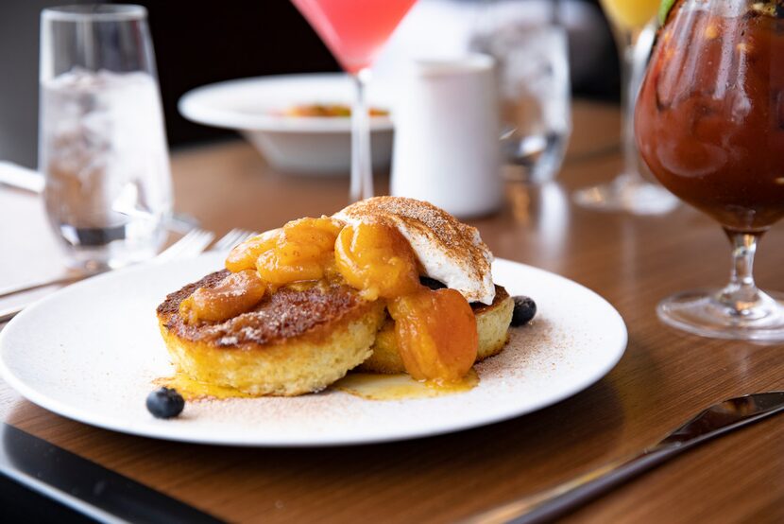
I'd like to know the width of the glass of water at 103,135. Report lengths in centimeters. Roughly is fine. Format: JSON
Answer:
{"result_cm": 7}
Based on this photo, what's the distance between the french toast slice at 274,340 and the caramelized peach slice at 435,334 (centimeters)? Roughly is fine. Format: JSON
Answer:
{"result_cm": 7}
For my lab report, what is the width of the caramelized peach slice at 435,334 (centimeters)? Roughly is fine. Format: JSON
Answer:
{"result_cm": 4}
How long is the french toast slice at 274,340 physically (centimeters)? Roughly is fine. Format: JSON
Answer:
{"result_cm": 9}
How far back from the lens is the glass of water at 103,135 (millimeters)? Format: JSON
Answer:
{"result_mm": 863}
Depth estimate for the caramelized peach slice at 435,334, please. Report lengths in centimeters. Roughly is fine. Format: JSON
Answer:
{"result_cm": 66}
